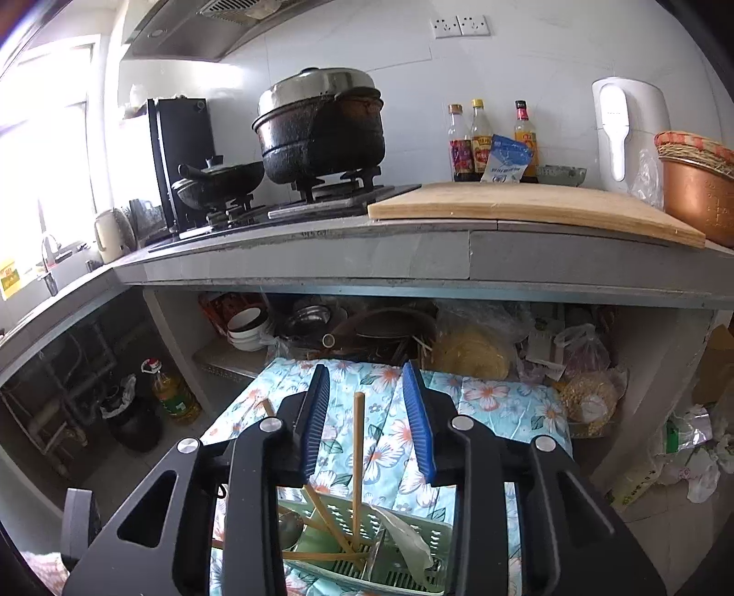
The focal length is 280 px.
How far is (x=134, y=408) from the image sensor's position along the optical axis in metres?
0.868

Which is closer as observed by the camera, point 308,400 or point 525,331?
point 308,400

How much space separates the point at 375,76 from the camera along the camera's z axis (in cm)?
69.1

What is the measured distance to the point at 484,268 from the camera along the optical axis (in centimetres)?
30.1

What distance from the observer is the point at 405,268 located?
340 mm

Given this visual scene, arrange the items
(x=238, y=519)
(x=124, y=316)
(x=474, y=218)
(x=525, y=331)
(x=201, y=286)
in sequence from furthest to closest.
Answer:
(x=124, y=316), (x=201, y=286), (x=525, y=331), (x=474, y=218), (x=238, y=519)

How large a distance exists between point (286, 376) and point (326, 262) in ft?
0.896

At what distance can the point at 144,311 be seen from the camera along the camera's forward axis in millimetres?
1300

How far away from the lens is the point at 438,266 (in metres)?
0.321

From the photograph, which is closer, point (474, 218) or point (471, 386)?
point (474, 218)

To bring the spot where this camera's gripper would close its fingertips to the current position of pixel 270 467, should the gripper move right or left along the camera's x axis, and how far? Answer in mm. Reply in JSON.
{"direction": "left", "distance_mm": 28}

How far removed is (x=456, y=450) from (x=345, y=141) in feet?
1.738

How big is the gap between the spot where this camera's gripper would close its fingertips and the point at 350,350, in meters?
0.510

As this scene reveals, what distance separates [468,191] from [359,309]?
0.514m

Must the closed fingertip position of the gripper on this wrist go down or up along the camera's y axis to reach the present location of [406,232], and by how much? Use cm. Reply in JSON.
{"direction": "up", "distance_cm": 11.9}

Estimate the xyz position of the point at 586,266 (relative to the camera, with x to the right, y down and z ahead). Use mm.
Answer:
(254, -41, 246)

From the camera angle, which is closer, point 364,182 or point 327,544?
point 327,544

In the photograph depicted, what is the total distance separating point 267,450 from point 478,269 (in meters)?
0.294

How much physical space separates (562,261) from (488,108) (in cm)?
64.6

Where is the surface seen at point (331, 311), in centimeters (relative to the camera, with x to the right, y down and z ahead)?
(-9.9, 2.8, 85.4)

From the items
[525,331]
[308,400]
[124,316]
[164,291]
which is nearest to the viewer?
[308,400]

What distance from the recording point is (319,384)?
0.109 m

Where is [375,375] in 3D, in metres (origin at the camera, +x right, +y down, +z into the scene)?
(0.019, 0.123, 0.464)

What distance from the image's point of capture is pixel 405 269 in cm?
34.1

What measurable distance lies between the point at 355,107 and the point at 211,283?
44.6 cm

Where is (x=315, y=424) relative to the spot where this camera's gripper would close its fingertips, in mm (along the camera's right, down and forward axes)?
(-18, 5, -39)

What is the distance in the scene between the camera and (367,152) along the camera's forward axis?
50.7 centimetres
